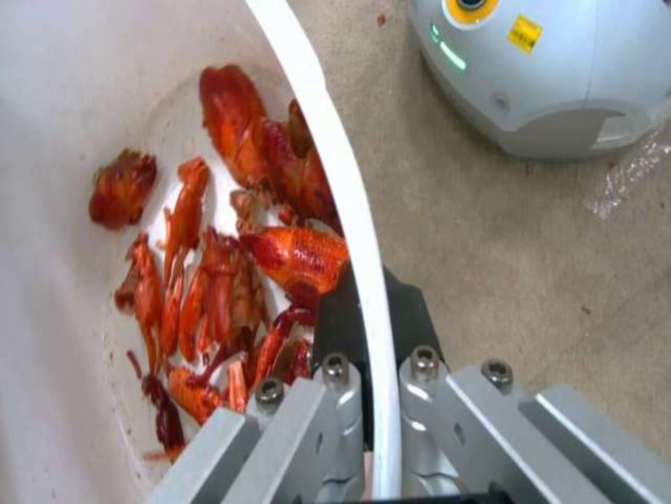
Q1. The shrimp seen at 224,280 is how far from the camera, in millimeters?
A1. Depth: 177 millimeters.

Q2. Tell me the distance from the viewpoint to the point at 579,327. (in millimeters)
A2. Maybe 660 millimeters.

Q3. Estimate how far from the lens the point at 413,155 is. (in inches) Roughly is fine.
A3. I'd estimate 31 inches.

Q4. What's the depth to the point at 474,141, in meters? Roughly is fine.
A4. About 0.75 meters from the camera.

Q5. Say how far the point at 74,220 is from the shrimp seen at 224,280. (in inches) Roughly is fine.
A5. Looks like 4 inches.

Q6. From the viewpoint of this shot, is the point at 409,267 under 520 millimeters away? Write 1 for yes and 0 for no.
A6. 0

